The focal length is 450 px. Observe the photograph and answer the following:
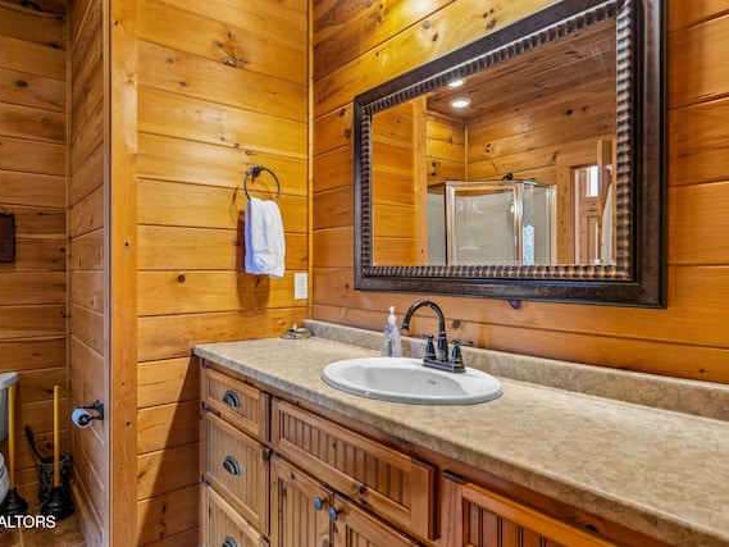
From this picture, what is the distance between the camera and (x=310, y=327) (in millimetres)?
1992

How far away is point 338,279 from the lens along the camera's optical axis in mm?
1915

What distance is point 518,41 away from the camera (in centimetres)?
127

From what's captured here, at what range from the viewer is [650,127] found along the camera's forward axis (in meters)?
1.02

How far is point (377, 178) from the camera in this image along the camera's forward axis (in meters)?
1.74

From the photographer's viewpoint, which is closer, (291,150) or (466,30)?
(466,30)

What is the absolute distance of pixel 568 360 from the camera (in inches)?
46.1

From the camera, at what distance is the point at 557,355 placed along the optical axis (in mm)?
1193

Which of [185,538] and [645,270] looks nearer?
[645,270]

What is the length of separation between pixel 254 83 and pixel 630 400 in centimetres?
173

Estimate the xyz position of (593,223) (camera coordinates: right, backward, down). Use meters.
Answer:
(0.56, -1.13, -0.12)

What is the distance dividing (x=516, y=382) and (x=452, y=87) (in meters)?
0.93

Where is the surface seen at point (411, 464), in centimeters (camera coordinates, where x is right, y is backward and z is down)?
(9, -86, 36)

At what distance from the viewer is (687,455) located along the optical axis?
75 cm

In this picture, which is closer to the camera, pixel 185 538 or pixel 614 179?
pixel 614 179

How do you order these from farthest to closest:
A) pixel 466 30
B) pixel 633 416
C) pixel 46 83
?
pixel 46 83, pixel 466 30, pixel 633 416

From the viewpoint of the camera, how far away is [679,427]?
2.89 feet

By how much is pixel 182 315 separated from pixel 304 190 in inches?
29.7

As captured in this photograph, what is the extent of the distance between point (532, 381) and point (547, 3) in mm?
992

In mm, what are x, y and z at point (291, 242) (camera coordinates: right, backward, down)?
(-322, -1988, -135)

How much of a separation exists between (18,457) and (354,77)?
7.78 ft

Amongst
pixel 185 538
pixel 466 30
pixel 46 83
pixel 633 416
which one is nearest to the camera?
pixel 633 416

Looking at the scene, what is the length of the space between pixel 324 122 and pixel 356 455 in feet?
4.81
